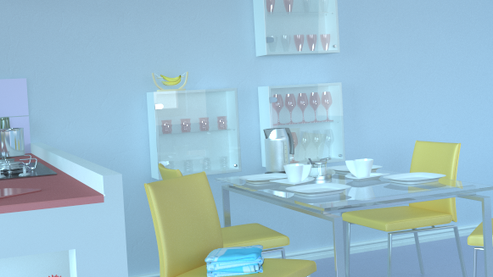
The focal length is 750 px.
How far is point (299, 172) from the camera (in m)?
3.147
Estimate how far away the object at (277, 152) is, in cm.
362.7
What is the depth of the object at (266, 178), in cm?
337.6
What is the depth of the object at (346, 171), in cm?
355.9
